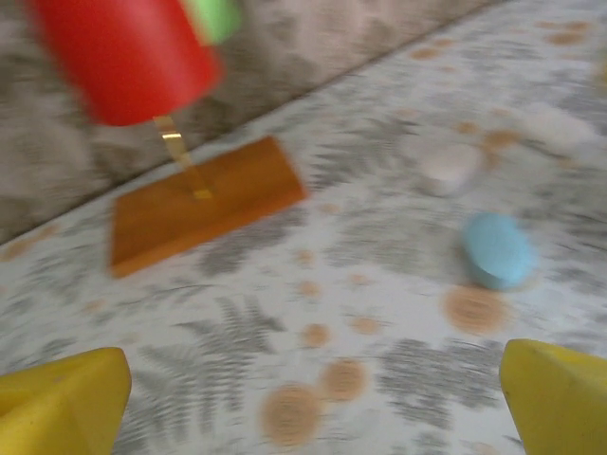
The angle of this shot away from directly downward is 46 degrees.
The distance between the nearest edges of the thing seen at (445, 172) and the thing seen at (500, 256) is 52 mm.
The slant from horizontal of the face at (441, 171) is 3 degrees.
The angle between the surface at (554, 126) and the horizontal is 5 degrees.
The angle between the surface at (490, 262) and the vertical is 78 degrees.
